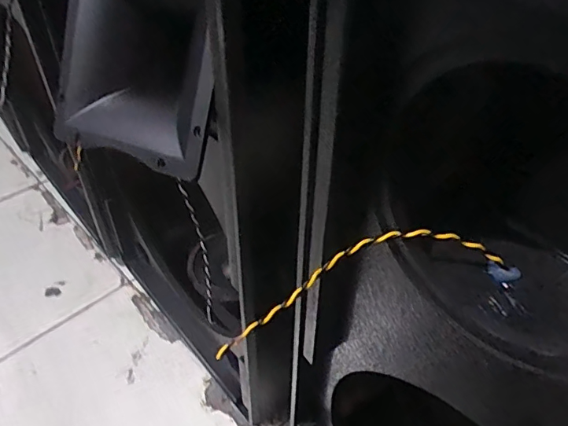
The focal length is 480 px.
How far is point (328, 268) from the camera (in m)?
0.294
